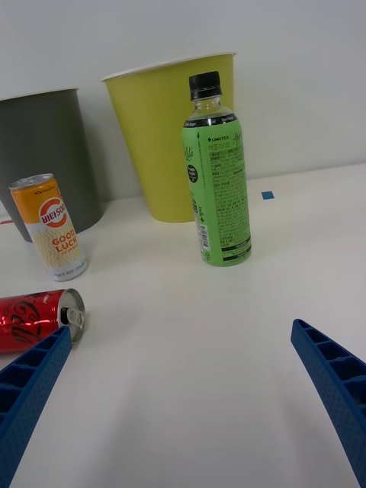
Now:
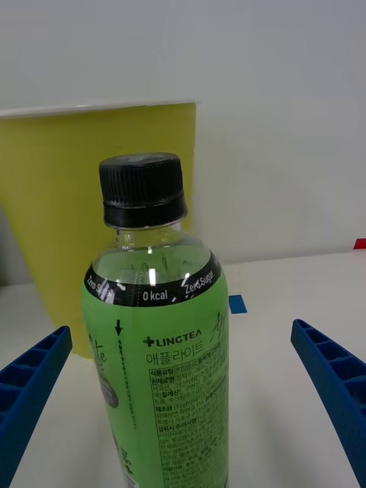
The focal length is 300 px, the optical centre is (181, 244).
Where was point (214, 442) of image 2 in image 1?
[239, 202]
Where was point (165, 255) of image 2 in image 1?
[214, 109]
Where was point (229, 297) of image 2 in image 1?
[263, 192]
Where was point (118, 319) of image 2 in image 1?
[198, 132]
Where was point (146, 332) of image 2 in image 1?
[208, 135]
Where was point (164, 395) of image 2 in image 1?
[215, 166]
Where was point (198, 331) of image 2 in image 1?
[227, 136]
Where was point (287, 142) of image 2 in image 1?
[306, 77]
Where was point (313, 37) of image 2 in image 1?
out of view
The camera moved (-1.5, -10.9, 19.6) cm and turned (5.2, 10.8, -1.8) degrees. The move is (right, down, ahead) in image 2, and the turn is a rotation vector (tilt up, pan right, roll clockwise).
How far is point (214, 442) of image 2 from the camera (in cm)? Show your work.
In image 1: (239, 202)
Lens distortion: small
Corrected for the turn = (239, 202) rotated by (-5.2, -10.8, 1.8) degrees = (182, 231)
Shift in y = 231 - 442 = -211 px
Pixels from centre = 231 - 244 = -13 px
Depth = (focal length * move down - pixels from centre * move ahead) / shift = (300 * (-10.9) - (-13) * 19.6) / (-211) = (-3270 - (-254.8)) / (-211) = -3015.2 / (-211) = 14.3 cm
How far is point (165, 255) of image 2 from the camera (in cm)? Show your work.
In image 1: (214, 109)
Lens distortion: small
Corrected for the turn = (214, 109) rotated by (-5.2, -10.8, 1.8) degrees = (161, 141)
Shift in y = 141 - 255 = -114 px
Pixels from centre = 141 - 244 = -103 px
Depth = (focal length * move down - pixels from centre * move ahead) / shift = (300 * (-10.9) - (-103) * 19.6) / (-114) = (-3270 - (-2018.8)) / (-114) = -1251.2 / (-114) = 11.0 cm
